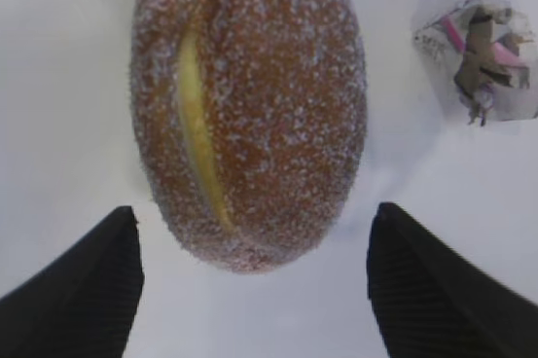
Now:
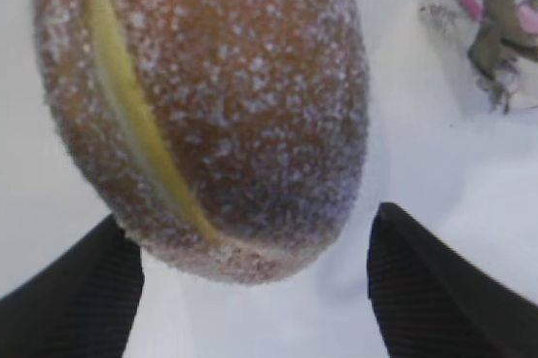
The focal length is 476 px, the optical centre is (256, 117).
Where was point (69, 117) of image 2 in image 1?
[156, 126]
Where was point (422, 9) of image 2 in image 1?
[416, 38]
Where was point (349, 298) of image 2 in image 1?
[349, 276]
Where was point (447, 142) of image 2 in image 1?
[433, 147]
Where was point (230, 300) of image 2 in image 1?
[250, 276]
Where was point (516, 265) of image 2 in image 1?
[487, 251]
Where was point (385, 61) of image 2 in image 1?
[385, 80]
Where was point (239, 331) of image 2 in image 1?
[257, 302]
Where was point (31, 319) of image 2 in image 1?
on the gripper
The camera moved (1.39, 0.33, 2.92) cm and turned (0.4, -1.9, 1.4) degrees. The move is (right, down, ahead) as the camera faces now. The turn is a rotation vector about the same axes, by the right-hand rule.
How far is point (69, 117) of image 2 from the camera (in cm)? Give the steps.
Match in image 1: (156, 126)
Lens distortion: small
Corrected for the turn = (156, 126) rotated by (-0.4, 1.9, -1.4) degrees = (173, 131)
Parallax in x = 173 - 69 = 104 px
Pixels from centre = 173 - 256 = -83 px
Depth = (focal length * move right - pixels from centre * move ahead) / parallax = (476 * 1.39 - (-83) * 2.92) / 104 = (661.64 - (-242.36)) / 104 = 904 / 104 = 8.7 cm
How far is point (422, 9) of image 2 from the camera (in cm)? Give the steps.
Match in image 1: (416, 38)
Lens distortion: small
Corrected for the turn = (416, 38) rotated by (-0.4, 1.9, -1.4) degrees = (432, 36)
Parallax in y = 36 - 9 = 27 px
Pixels from centre = 36 - 117 = -81 px
Depth = (focal length * move down - pixels from centre * move ahead) / parallax = (476 * 0.33 - (-81) * 2.92) / 27 = (157.08 - (-236.52)) / 27 = 393.6 / 27 = 14.6 cm
